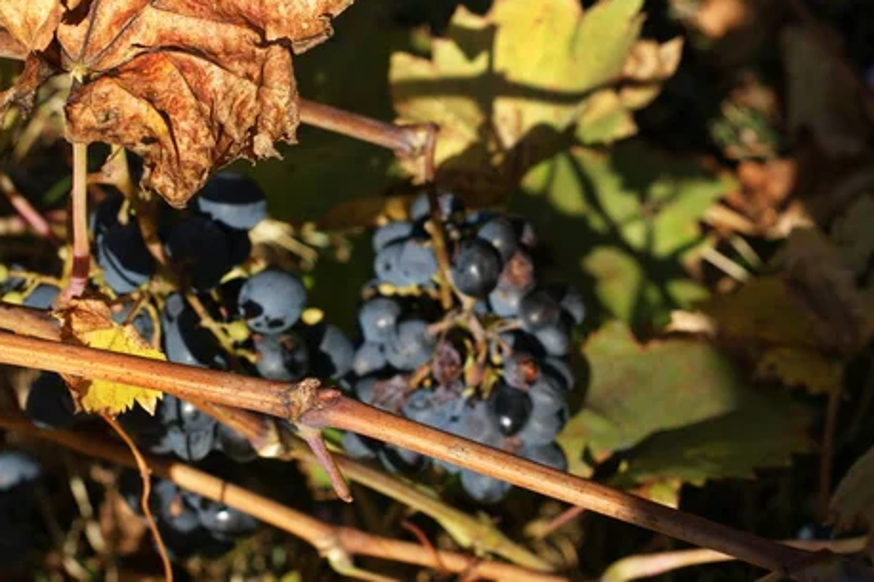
Along whichever side is longest, how long is the dark purple grape at pixel column 187, row 336 (centimetres)? Roughly is fine. Write numbers in words. Answer: Two centimetres.
Find the distance between the brown twig at pixel column 79, row 226 and the camera. I need it in centimetres. Roughly is fine. Write numbers in words. Answer: Forty centimetres.
What's the grape cluster at pixel column 466, row 344's width (centimetres)? Roughly is fine. Write numbers in words. Answer: Six centimetres.
